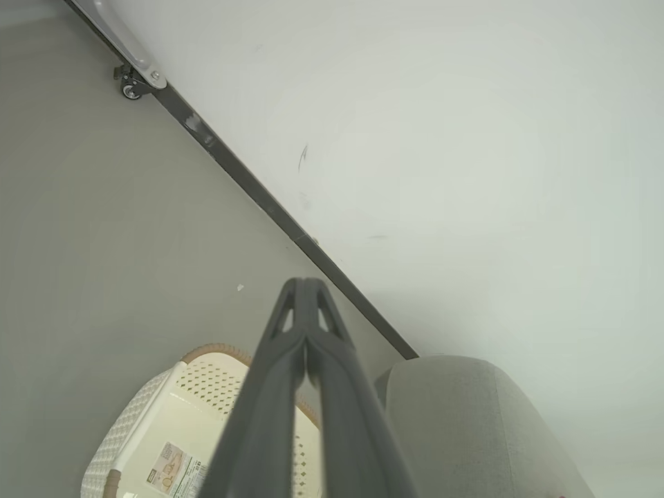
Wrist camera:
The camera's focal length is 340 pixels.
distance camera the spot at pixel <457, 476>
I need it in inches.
21.7 inches

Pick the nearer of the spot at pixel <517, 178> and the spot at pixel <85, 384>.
the spot at pixel <85, 384>

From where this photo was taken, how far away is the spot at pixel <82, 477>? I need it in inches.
14.2 inches

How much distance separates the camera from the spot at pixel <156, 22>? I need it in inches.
22.7 inches

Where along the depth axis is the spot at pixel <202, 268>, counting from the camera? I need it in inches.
23.9 inches

